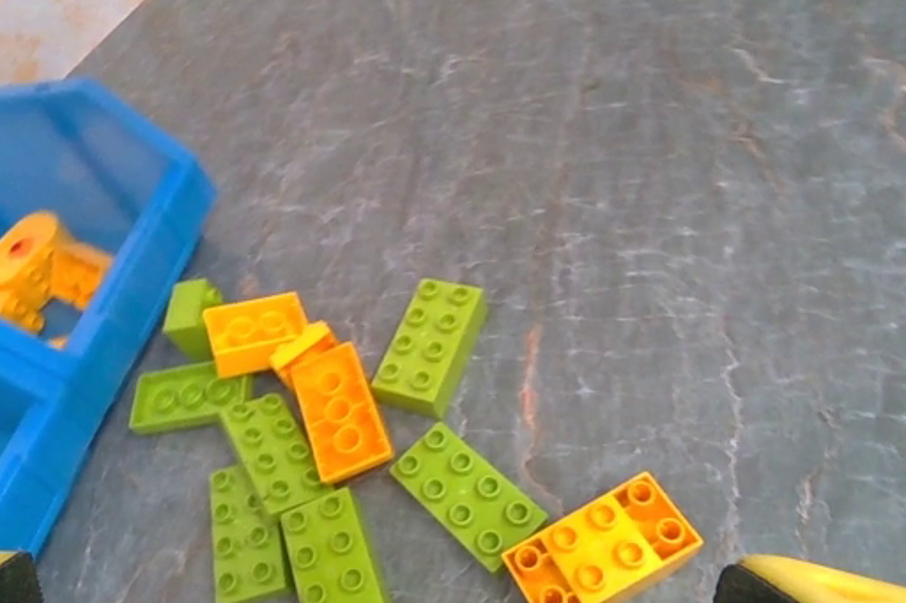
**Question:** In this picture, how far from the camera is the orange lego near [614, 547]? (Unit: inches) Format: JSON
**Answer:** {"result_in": 9.8}

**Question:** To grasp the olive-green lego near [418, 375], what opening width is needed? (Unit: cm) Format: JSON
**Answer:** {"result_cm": 3.5}

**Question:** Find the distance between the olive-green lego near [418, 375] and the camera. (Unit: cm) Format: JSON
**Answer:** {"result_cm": 31.2}

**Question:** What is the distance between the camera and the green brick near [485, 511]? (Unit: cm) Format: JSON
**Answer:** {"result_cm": 28.0}

